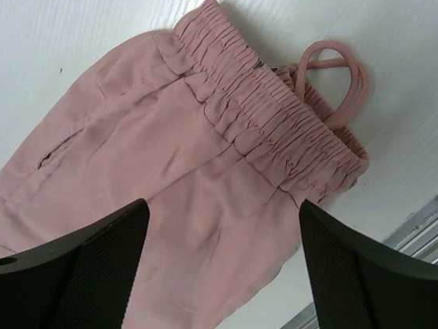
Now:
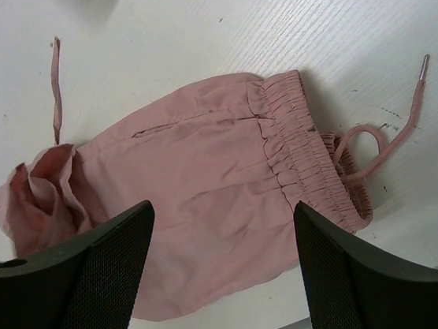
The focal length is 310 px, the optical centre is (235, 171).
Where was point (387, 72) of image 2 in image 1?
hidden
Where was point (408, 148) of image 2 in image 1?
hidden
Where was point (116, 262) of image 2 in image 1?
on the gripper
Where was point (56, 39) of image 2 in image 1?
out of view
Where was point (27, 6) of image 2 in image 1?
out of view
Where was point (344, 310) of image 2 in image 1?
on the gripper
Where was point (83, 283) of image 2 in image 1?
on the gripper
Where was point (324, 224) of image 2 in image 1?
on the gripper
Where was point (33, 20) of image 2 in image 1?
out of view
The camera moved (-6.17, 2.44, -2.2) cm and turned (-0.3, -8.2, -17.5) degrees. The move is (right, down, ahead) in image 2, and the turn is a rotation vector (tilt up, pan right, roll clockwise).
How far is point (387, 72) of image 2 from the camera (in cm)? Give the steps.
Match in image 1: hidden, so can't triangulate
Depth ≈ 23.9 cm
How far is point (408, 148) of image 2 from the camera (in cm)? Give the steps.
Match in image 1: hidden, so can't triangulate
Depth ≈ 25.0 cm
